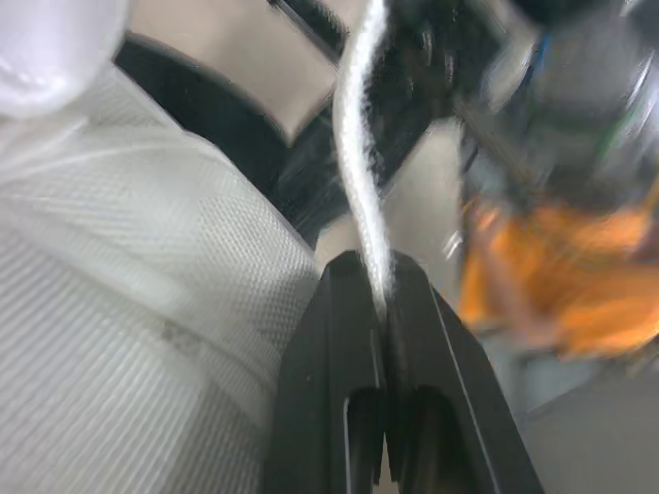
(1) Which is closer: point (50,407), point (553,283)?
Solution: point (50,407)
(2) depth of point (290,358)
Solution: 2.5 inches
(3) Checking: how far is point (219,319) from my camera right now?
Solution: 2.8 inches
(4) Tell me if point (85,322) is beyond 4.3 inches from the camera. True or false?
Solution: false
